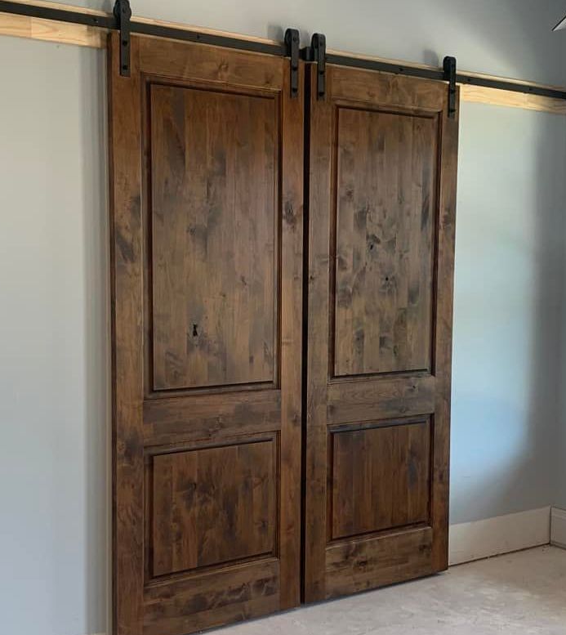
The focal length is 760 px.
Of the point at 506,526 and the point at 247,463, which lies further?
the point at 506,526

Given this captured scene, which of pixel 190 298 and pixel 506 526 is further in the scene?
pixel 506 526

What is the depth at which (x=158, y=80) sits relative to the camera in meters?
2.77

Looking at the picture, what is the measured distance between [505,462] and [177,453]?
5.96ft

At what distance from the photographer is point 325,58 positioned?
3.10 metres

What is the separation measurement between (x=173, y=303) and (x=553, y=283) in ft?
6.98

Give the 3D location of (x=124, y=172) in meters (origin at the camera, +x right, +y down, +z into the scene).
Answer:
(-0.57, -0.52, 2.70)

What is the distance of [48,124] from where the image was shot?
8.61ft

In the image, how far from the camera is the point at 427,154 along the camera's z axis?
339 centimetres

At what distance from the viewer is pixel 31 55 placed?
258cm

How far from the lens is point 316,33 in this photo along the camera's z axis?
308cm

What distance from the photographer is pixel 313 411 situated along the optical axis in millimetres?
3169

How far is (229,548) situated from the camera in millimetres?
3012

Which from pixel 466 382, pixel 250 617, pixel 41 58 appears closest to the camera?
pixel 41 58

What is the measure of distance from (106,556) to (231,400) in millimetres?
739

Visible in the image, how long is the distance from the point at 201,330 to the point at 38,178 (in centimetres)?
81

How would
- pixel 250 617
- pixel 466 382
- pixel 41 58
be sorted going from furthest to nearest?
pixel 466 382 → pixel 250 617 → pixel 41 58

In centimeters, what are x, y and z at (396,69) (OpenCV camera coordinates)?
(49, -108, 329)

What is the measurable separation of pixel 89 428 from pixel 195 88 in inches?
52.0

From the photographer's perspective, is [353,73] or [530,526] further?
[530,526]

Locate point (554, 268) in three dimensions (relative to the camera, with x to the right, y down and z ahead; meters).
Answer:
(1.42, -0.26, 3.94)

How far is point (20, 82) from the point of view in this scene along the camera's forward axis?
2.57 metres

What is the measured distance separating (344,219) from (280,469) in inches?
42.4
